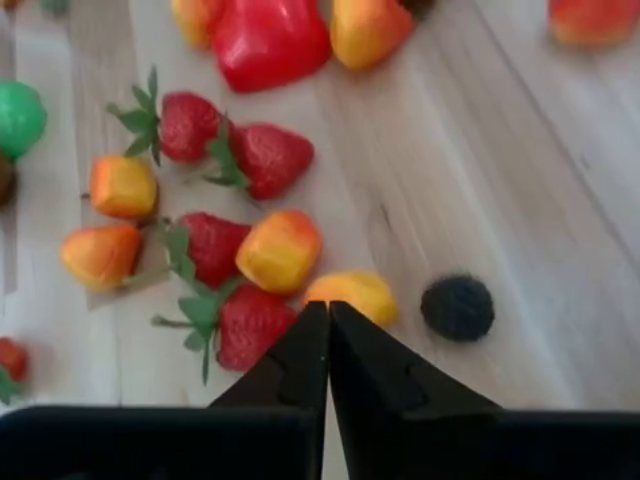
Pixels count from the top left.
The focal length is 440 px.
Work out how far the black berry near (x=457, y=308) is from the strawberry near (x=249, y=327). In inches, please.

about 2.7 inches

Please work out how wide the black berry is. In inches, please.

about 0.9 inches

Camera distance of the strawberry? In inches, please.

about 5.9 inches

